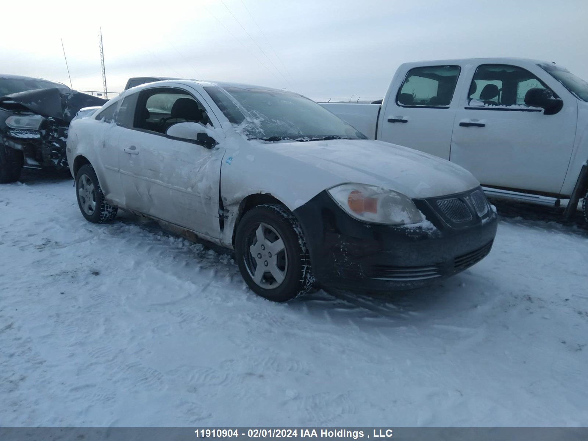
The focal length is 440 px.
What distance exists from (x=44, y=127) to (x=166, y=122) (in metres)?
3.59

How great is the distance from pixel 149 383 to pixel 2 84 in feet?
26.2

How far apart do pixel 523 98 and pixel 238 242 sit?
3.89 metres

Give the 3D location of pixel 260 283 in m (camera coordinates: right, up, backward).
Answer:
(-0.24, -0.46, -3.20)

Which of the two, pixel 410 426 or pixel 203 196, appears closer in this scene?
pixel 410 426

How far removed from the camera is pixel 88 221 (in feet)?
16.5

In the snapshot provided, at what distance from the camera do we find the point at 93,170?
483 cm

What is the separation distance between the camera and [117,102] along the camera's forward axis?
470cm

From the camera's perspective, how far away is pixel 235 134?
3.39 meters

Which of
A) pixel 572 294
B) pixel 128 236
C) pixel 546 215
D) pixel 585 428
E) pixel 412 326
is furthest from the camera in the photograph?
pixel 546 215

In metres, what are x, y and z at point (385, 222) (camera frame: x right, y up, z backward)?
(0.55, -0.01, -2.70)

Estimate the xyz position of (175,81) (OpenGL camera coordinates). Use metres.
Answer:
(-1.09, 1.29, -4.10)

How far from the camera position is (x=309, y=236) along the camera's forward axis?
9.27 feet

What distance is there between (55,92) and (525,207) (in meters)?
7.20

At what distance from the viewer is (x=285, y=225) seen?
2.92 meters

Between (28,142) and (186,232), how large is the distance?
423 centimetres

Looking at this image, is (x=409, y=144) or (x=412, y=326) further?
(x=409, y=144)

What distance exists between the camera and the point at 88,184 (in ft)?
16.2

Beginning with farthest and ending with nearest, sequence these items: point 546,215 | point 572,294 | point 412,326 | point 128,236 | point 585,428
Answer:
point 546,215
point 128,236
point 572,294
point 412,326
point 585,428

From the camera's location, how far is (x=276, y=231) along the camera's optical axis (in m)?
3.00

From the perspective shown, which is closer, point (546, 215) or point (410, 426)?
point (410, 426)

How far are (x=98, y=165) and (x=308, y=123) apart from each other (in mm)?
2355

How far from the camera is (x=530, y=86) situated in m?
5.10
